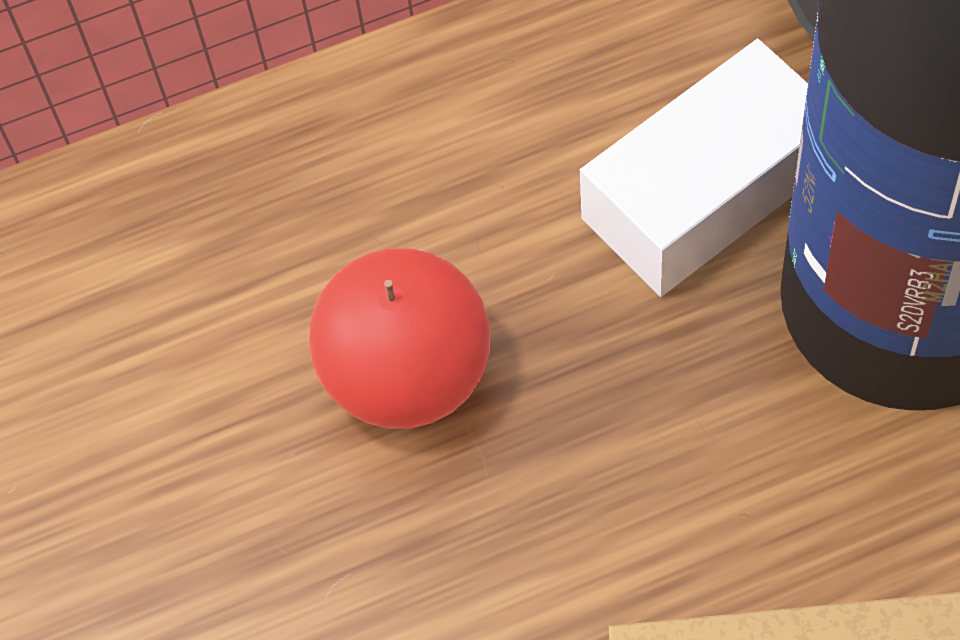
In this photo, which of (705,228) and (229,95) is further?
(229,95)

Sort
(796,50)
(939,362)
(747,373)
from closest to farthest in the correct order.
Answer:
(939,362) → (747,373) → (796,50)

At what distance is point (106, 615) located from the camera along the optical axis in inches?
26.48

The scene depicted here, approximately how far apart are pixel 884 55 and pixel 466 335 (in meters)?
0.185

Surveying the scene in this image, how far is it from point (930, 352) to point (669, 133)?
120 millimetres

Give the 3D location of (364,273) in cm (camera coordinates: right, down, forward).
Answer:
(-3.7, -1.5, 66.5)

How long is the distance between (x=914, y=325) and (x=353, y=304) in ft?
0.577

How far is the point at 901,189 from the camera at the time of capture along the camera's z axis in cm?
57.4

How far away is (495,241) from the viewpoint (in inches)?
28.68

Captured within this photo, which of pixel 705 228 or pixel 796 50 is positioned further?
pixel 796 50

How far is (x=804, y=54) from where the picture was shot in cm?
75.7

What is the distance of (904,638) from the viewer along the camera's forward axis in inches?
24.72

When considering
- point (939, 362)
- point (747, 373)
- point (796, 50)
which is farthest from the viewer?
point (796, 50)

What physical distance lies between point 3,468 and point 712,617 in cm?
24.5

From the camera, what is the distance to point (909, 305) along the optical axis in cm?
62.6

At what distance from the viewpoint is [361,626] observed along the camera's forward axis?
66.5 cm

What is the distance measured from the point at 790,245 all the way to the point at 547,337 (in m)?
0.092

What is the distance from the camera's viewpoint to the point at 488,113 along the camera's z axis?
2.473ft

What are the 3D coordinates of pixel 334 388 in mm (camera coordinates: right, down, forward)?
(-47, 22, 668)

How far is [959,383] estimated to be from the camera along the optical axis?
0.672m

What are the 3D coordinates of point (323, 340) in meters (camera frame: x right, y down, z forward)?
(-0.050, 0.007, 0.664)

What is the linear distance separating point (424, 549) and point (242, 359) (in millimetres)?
96
